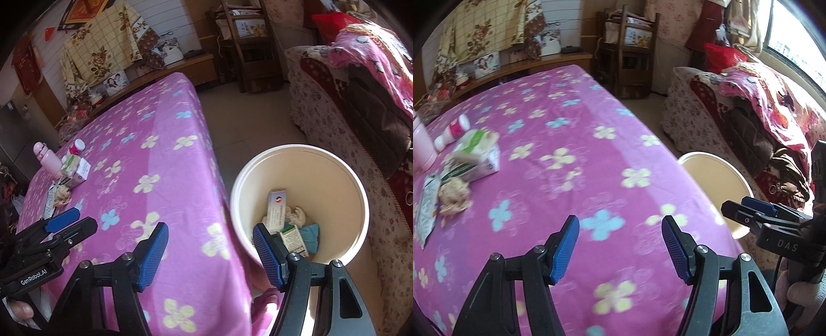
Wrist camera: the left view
How far back from the lens is the blue scrap at [311, 236]?
(1) 52.7 cm (2) 25.8 cm (3) 36.9 cm
3
quick q: the spot at [199, 258] farther from cam than the spot at [140, 251]?
(1) No (2) Yes
2
Distance of the spot at [296, 123] from the lens?
(1) 78.0 cm (2) 148.4 cm (3) 536.3 cm (4) 282.1 cm
1
Which of these is closer to the viewer: the spot at [125, 116] or the spot at [164, 53]?
(1) the spot at [164, 53] (2) the spot at [125, 116]
2
How much distance separates the camera from the spot at [145, 217]?
(1) 2.1 cm (2) 4.4 cm (3) 9.0 cm (4) 18.6 cm
4
How far off is the spot at [161, 233] from whoever took this picture?
(1) 10.5 cm (2) 5.7 cm (3) 35.3 cm (4) 19.3 cm
1
